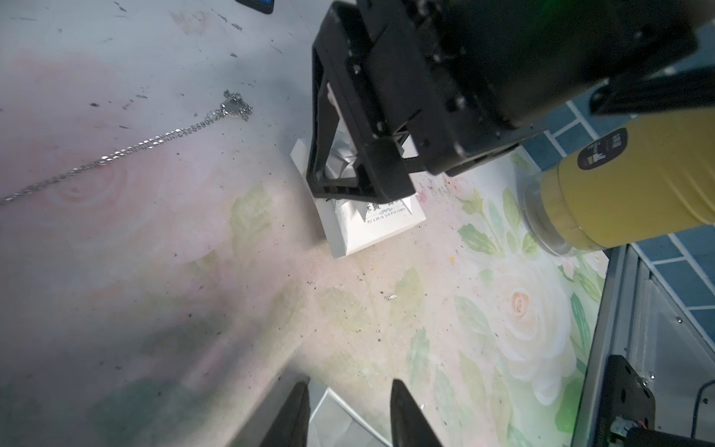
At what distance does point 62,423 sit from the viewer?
0.10 metres

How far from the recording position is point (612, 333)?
0.32 meters

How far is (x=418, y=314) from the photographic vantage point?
20.3 cm

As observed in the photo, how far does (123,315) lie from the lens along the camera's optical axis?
0.12 meters

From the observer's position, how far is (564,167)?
0.960 feet

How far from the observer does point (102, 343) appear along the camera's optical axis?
0.12 m

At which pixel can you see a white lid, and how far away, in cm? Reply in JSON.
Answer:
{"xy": [371, 221], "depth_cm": 17.0}

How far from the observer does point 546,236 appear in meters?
0.30

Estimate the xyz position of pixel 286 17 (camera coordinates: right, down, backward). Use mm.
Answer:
(-68, -181, -250)

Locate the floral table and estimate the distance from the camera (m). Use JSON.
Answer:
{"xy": [192, 272], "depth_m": 0.144}

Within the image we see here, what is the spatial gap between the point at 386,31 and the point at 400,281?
0.16m

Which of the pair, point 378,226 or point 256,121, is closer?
point 378,226

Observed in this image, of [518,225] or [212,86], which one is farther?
[518,225]

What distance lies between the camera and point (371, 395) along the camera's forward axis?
16.5 cm

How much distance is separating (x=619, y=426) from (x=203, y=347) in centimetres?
37.9

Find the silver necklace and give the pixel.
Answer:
(152,140)

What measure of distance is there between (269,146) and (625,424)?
413mm

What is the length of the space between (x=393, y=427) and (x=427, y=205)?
19.4cm

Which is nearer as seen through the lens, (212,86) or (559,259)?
(212,86)

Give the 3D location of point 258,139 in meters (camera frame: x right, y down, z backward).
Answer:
(-0.075, -0.058, -0.193)
